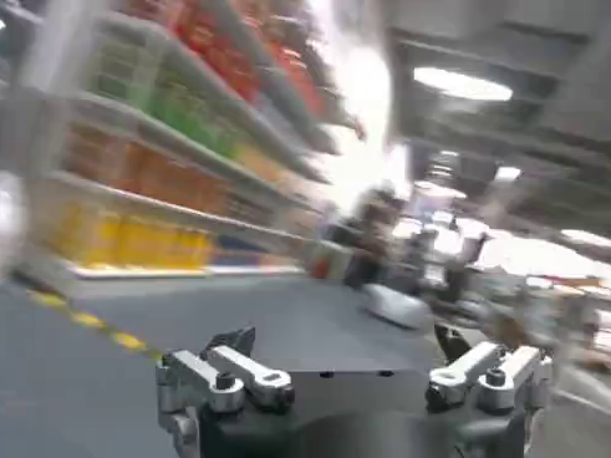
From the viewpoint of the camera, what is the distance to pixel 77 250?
161.8cm

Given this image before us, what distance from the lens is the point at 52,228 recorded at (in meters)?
1.659

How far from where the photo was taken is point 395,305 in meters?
4.041

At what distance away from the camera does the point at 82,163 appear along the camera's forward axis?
5.412ft

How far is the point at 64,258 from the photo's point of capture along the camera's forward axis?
1.629 m

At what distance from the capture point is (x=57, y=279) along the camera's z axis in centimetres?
157.7

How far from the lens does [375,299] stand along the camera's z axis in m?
4.185
